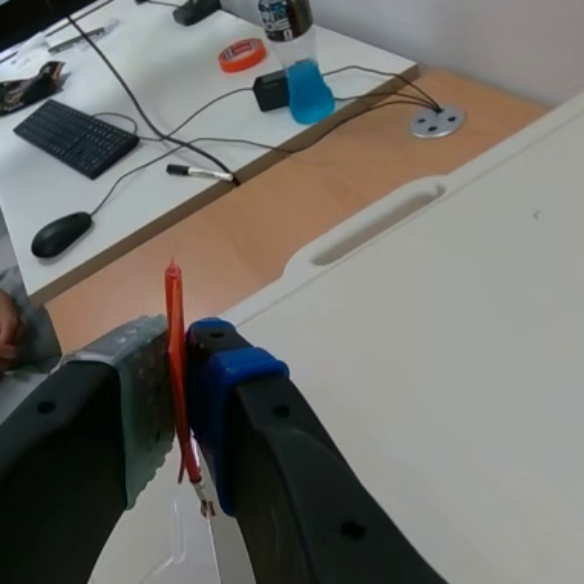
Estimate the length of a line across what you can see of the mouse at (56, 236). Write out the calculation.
True size ≈ 10.0 cm
Edge pixels: (34, 252), (89, 215)
Apparent size = √((89 − 34)² + (252 − 215)²) = 66 px
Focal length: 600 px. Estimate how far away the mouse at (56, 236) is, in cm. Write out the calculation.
Depth = focal length × true size ÷ apparent size = 600 × 10.0 ÷ 66 = 90.9 cm
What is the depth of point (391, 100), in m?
0.896
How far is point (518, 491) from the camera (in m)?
0.263
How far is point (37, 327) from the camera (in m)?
1.126
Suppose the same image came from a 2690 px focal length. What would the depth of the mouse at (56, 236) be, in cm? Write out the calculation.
Depth = focal length × true size ÷ apparent size = 2690 × 10.0 ÷ 66 = 407.6 cm
